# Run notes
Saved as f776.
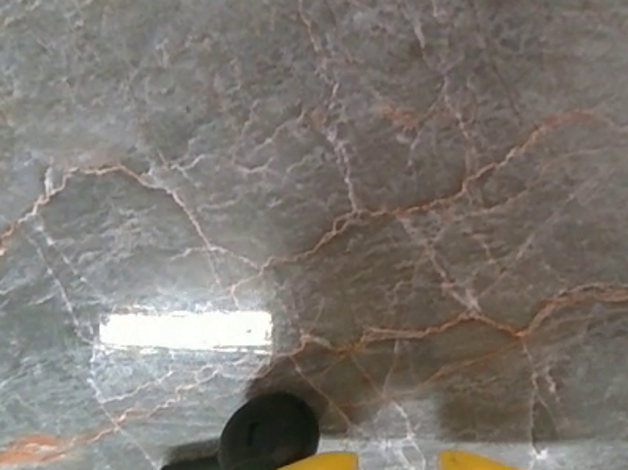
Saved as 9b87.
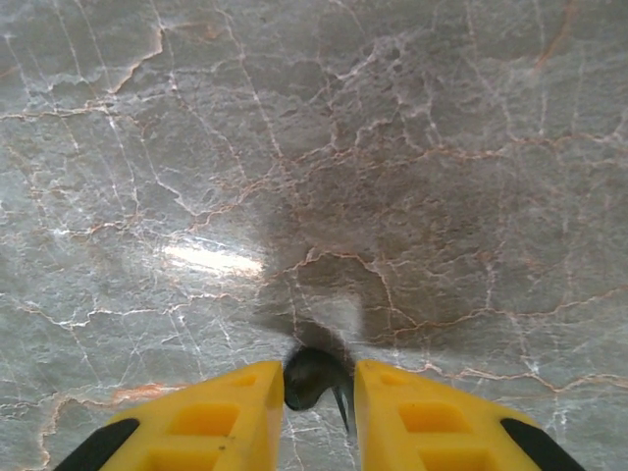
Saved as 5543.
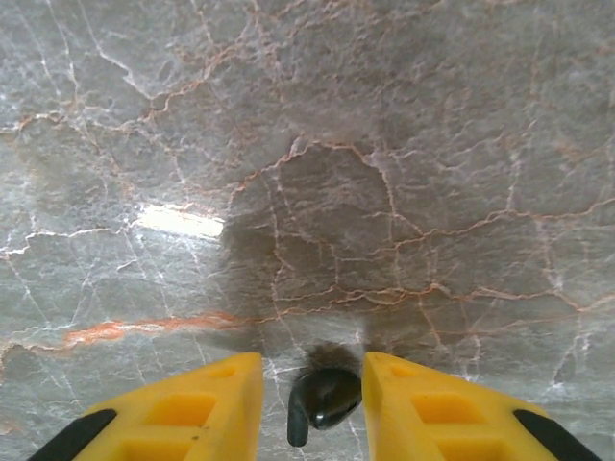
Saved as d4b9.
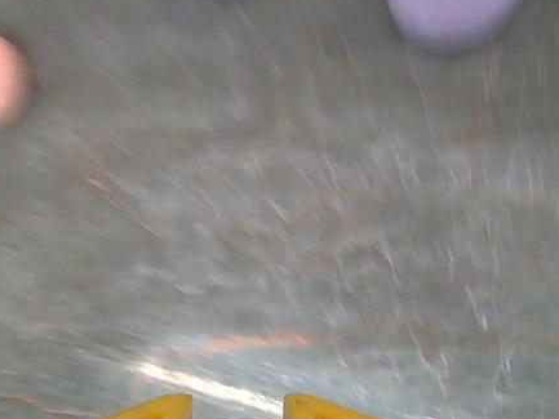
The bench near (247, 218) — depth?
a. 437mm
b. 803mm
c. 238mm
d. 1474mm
c
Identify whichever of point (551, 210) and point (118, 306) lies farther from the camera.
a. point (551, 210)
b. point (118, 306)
b
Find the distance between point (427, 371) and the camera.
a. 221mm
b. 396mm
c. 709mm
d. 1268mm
a
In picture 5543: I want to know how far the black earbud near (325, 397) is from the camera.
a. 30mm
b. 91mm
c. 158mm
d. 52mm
b
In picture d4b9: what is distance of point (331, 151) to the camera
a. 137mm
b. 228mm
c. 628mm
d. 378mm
b
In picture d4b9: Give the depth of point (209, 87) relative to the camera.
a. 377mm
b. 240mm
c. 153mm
b
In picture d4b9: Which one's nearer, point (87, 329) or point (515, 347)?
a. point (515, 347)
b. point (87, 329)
a
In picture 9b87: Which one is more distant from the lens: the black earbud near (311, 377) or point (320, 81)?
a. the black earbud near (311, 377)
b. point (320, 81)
a
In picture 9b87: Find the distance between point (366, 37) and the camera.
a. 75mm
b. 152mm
a
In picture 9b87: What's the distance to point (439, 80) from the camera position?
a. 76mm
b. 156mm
a
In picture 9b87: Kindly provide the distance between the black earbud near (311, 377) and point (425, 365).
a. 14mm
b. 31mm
b
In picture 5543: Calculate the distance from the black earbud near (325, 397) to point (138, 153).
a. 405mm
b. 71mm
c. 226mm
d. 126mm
b
